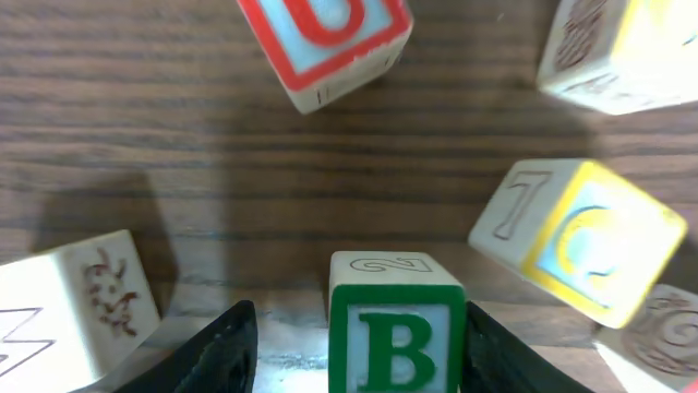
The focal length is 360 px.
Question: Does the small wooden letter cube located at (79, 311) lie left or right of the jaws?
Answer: Left.

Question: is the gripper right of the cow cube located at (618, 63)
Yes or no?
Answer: No.

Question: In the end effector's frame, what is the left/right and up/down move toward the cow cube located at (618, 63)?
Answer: 6.1 centimeters to the right, then 6.4 centimeters up.

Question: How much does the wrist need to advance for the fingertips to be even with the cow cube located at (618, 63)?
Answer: ~1.3 centimeters.

